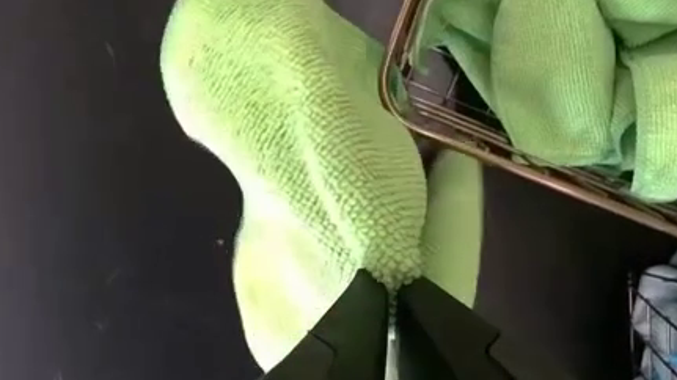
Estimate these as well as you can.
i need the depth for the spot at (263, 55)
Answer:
I'd estimate 13.0cm.
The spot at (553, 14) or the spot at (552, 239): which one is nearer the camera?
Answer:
I'd say the spot at (553, 14).
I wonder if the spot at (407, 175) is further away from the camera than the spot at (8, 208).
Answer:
No
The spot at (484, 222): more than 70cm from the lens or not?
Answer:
No
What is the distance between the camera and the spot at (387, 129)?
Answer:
12.6cm.
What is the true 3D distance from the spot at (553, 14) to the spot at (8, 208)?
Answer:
About 36.1cm.
